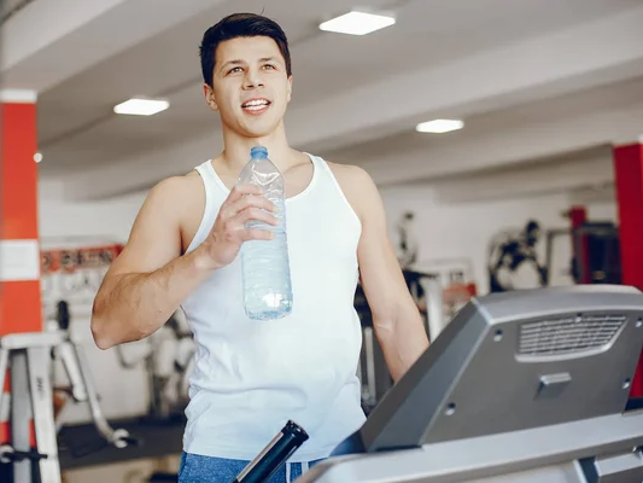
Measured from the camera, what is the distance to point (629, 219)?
22.8 ft

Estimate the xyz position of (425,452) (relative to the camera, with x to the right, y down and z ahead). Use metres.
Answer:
(0.08, 0.16, 0.67)

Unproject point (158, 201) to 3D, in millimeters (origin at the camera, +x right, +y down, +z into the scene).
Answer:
(-233, -58, 1227)

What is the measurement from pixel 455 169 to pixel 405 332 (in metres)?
7.23

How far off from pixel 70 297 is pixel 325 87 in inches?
181

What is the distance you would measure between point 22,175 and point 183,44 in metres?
1.06

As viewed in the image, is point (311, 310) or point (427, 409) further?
point (311, 310)

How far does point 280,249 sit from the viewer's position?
1.17m

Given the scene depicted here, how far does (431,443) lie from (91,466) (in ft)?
20.0

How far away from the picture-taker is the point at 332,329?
1.20 m

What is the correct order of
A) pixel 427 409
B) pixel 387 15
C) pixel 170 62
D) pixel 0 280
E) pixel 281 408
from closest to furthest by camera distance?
pixel 0 280
pixel 427 409
pixel 281 408
pixel 387 15
pixel 170 62

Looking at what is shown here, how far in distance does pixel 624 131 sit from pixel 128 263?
21.0 ft

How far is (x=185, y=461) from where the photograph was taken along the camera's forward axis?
1.19 m

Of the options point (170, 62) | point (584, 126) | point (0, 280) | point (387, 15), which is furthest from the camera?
point (584, 126)

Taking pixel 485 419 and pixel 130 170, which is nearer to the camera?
pixel 485 419

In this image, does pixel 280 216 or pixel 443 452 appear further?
pixel 280 216

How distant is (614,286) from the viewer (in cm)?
77

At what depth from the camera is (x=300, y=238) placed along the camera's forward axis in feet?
3.95

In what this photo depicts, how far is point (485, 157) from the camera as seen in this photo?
791 cm

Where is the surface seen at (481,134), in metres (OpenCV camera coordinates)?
(1.44, -0.96, 7.77)

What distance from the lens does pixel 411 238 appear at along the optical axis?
35.5 feet

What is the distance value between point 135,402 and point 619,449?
9079 mm

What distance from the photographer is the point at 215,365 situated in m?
1.19
